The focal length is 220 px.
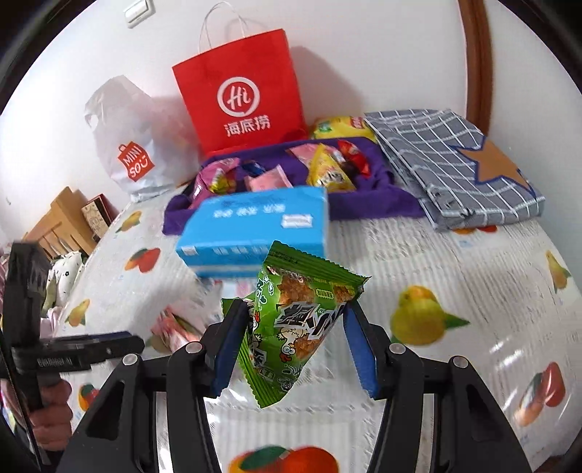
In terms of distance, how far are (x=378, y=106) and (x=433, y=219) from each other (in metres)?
0.37

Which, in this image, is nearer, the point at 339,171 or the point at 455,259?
the point at 455,259

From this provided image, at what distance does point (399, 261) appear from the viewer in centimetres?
21.7

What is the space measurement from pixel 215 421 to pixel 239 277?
0.15 metres

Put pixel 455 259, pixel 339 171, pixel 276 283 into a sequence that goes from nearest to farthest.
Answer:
pixel 276 283
pixel 455 259
pixel 339 171

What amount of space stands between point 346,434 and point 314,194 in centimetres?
21.9

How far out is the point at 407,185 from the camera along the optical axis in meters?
0.29

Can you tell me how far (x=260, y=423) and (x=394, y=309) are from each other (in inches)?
5.86

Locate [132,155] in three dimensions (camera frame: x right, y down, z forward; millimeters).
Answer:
(-374, -210, 378)

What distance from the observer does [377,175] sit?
279 mm

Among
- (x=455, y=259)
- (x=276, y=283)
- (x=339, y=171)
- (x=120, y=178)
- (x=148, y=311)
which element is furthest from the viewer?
(x=120, y=178)

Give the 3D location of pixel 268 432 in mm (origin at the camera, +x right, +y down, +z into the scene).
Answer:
(-21, 139, 125)

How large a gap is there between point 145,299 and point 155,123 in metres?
0.36

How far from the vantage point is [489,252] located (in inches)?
7.65

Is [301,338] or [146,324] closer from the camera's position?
[301,338]

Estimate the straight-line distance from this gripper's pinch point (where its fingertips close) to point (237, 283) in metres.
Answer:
0.12

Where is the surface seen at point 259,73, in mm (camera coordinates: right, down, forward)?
(-67, -314, 311)

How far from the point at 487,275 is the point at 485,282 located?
0.01 metres

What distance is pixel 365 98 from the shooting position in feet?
1.41

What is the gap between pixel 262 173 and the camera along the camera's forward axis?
37.5 cm

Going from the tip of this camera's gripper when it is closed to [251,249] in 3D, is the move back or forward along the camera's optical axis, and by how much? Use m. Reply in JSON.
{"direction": "forward", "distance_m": 0.069}

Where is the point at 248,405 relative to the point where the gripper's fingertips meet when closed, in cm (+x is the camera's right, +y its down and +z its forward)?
(-3.9, 8.8, 1.2)

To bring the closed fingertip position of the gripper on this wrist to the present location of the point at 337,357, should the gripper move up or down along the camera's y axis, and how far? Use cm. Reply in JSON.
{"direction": "down", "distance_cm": 5.0}

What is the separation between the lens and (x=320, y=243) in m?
0.18

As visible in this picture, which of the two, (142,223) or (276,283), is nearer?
(276,283)

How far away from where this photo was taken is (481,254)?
7.71 inches

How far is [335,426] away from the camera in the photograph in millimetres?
122
